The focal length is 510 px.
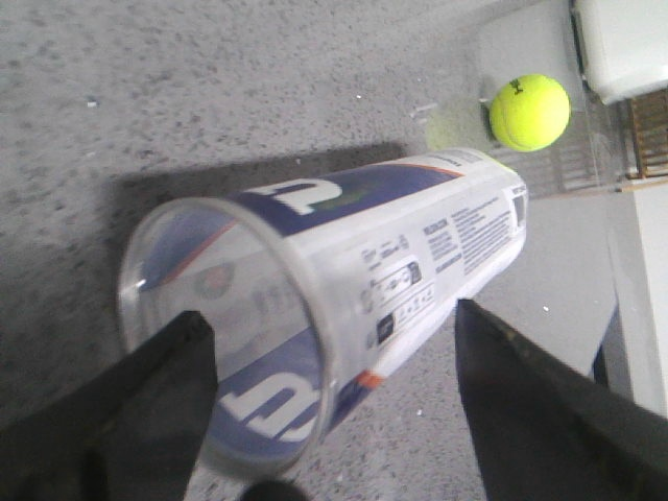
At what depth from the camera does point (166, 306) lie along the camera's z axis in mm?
159

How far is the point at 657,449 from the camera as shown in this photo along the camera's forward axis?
2.45 inches

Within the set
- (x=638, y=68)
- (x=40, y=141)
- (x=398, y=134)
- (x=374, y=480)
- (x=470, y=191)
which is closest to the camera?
(x=40, y=141)

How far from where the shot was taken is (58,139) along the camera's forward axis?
0.478 ft

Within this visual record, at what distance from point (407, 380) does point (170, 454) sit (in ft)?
0.684

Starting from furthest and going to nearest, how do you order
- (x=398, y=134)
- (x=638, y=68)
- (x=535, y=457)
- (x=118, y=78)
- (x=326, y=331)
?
1. (x=638, y=68)
2. (x=398, y=134)
3. (x=118, y=78)
4. (x=326, y=331)
5. (x=535, y=457)

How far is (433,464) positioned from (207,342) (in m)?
0.235

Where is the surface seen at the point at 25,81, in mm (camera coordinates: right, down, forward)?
(-84, -40, 141)

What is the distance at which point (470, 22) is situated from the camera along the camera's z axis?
441 mm

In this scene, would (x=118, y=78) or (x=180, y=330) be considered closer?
(x=180, y=330)

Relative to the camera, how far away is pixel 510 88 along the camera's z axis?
0.432 metres

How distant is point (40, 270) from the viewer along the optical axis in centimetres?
13.7

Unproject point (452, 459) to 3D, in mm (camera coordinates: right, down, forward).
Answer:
(72, 143, 316)

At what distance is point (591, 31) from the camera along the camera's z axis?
0.866m

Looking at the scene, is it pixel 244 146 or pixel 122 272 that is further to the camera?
pixel 244 146

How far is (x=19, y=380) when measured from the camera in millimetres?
130

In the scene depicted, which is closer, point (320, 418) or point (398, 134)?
point (320, 418)

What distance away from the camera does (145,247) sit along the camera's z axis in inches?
5.85

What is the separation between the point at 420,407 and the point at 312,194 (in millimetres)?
195

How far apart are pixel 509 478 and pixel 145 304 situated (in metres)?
0.111

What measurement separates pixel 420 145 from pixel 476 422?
0.812 feet

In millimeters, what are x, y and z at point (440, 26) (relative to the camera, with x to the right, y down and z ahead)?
(80, -151, 387)

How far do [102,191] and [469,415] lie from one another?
0.119 metres
